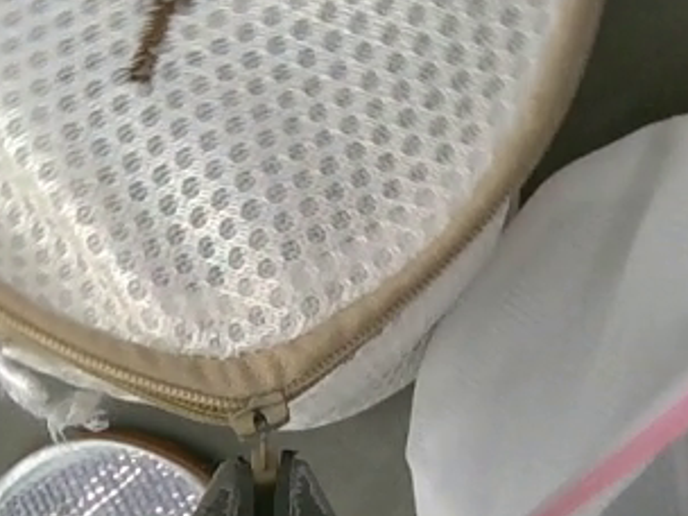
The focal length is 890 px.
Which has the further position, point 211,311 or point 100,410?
point 100,410

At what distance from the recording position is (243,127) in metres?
0.146

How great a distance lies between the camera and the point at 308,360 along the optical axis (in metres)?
0.139

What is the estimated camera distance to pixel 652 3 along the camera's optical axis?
300 millimetres

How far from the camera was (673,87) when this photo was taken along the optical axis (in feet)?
0.968

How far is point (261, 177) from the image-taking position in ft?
0.471

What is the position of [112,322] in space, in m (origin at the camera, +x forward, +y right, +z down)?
(0.142, -0.038, 0.010)

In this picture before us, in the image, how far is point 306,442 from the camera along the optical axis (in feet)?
1.084

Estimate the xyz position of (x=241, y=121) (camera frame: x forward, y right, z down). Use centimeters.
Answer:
(14.6, -1.7, -2.2)

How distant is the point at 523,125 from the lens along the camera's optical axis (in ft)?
0.476

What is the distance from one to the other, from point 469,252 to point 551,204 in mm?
132

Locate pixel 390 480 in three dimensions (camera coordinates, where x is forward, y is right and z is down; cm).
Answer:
(31.6, 1.7, 8.1)

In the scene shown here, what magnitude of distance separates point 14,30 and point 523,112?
3.37 inches

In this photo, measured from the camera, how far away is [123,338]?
14.2 centimetres

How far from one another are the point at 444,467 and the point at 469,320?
0.045 m

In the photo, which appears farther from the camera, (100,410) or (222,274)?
(100,410)

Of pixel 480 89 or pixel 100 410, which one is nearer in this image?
pixel 480 89

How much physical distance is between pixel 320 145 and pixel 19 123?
1.99 inches

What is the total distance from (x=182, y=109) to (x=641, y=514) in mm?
205

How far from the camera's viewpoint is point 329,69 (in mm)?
147

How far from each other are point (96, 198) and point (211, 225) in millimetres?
20
